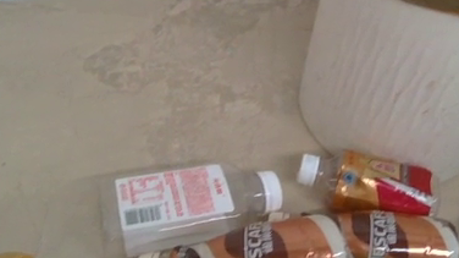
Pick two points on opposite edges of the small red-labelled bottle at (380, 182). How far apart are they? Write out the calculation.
Real span ≈ 13.3 cm
Edges: (297, 178), (437, 185)
Apparent span = sqrt((437 - 297)^2 + (185 - 178)^2) = 140 px
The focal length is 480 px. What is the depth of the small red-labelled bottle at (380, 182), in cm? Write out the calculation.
Depth = focal length * real span / apparent span = 480 * 13.3 / 140 = 45.6 cm
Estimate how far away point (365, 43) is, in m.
0.41
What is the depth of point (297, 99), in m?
0.58
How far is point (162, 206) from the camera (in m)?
0.39
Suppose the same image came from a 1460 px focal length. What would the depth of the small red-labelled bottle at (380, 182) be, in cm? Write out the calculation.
Depth = focal length * real span / apparent span = 1460 * 13.3 / 140 = 138.7 cm
